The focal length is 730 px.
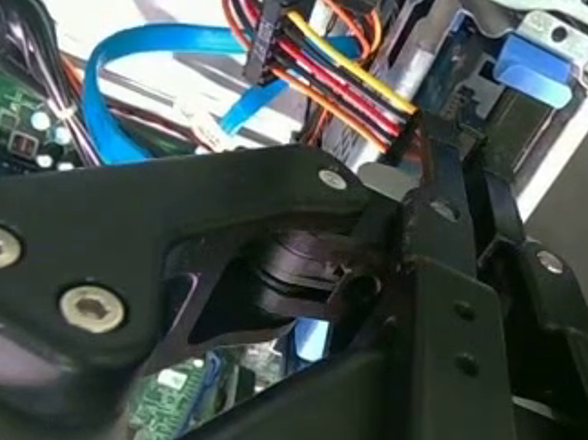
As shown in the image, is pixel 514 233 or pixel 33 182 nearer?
pixel 33 182

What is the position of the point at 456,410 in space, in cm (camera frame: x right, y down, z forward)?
(1.7, 1.9, 7.3)

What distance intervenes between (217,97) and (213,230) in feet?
0.809

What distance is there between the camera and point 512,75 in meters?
0.146

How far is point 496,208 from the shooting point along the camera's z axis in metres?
0.133

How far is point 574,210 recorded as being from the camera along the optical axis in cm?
26.0

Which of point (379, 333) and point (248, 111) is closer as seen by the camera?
point (379, 333)

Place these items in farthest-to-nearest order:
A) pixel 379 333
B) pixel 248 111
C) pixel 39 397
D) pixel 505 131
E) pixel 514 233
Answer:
pixel 248 111 > pixel 505 131 > pixel 514 233 > pixel 379 333 > pixel 39 397

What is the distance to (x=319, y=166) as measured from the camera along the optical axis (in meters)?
0.115

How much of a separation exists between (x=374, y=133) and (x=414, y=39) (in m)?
0.034

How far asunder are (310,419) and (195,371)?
0.330 m

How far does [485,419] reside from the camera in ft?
0.239

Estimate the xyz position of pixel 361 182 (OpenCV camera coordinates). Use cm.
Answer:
(1.1, -0.6, 11.9)

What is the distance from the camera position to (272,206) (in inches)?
3.93

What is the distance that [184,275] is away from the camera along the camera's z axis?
9.4cm

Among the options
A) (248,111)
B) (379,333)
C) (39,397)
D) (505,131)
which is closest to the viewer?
(39,397)

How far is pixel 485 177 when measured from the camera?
140mm

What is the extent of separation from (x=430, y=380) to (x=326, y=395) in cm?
1.2

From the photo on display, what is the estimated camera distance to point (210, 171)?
0.100m

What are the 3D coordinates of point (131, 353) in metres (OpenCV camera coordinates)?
(-0.015, 0.013, 0.071)

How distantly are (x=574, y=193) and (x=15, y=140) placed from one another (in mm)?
231

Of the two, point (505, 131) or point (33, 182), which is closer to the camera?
point (33, 182)
